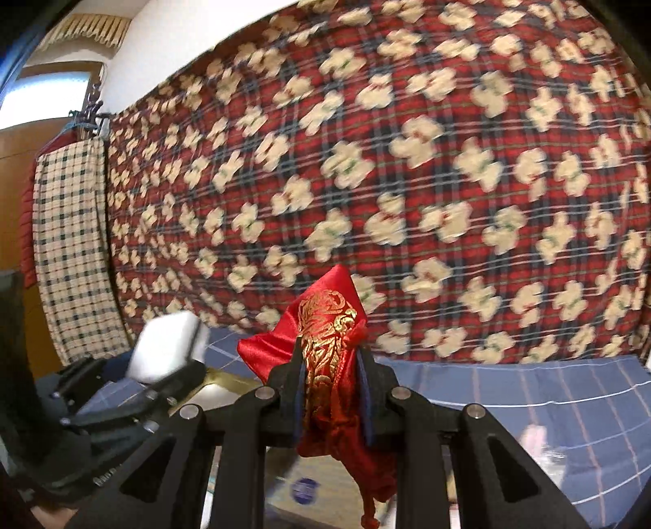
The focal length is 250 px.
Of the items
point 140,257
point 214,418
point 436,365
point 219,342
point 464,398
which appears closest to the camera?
point 214,418

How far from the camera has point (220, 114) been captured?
0.412 metres

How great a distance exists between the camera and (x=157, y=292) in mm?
694

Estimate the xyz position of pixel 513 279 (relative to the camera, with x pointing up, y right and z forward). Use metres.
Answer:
(0.001, 0.288, 0.313)

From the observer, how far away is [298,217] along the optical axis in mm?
391

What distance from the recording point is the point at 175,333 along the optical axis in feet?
0.468

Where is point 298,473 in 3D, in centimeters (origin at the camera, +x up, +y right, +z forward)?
(-17.1, -2.7, 17.2)

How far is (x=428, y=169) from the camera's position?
303 mm

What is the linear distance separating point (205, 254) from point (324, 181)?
0.316 m

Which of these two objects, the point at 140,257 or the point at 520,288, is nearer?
the point at 520,288

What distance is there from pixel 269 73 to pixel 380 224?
361 mm

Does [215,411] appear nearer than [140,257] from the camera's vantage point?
Yes

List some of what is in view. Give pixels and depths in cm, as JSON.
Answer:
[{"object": "red pouch", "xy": [326, 326], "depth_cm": 10.7}]

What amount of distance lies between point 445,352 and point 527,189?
0.303 meters

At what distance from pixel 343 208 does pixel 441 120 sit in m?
0.199

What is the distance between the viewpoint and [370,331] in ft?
1.400

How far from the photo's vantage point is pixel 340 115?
0.322 m

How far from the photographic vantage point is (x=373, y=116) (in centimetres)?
30.1
